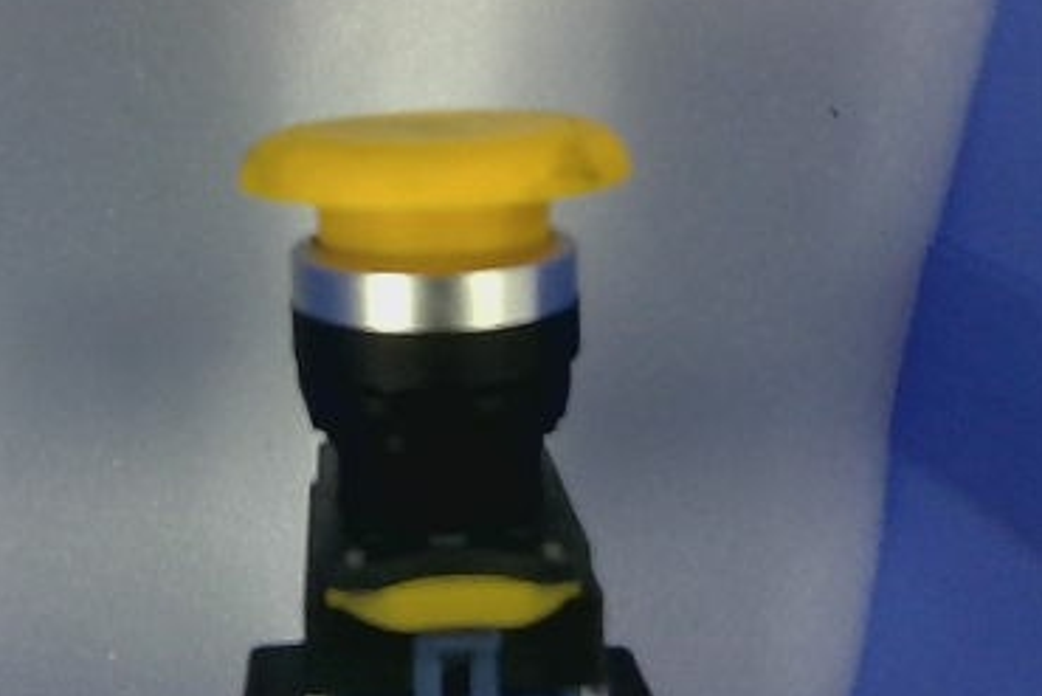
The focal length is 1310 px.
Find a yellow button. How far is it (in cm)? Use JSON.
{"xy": [415, 190], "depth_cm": 12.4}
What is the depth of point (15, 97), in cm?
18.9
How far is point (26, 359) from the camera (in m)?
0.20
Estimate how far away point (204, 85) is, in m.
0.19
